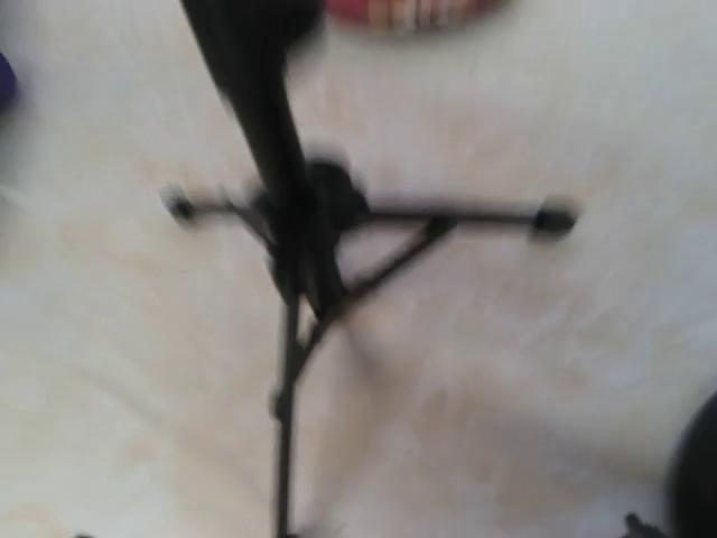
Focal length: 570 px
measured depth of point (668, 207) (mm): 239
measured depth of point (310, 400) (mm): 218
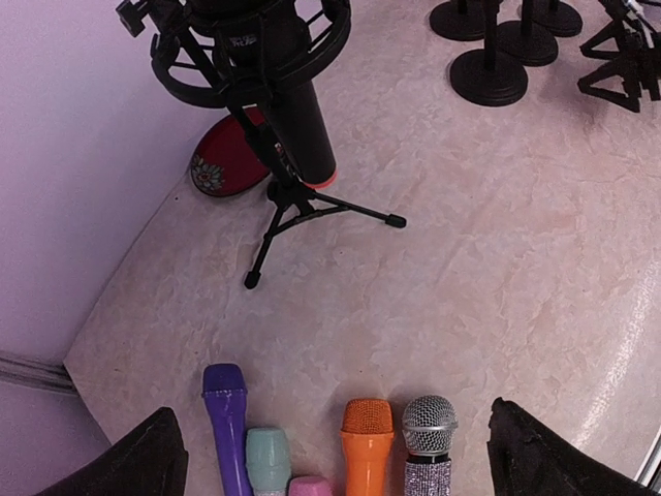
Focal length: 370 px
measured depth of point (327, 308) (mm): 385
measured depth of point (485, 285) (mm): 346
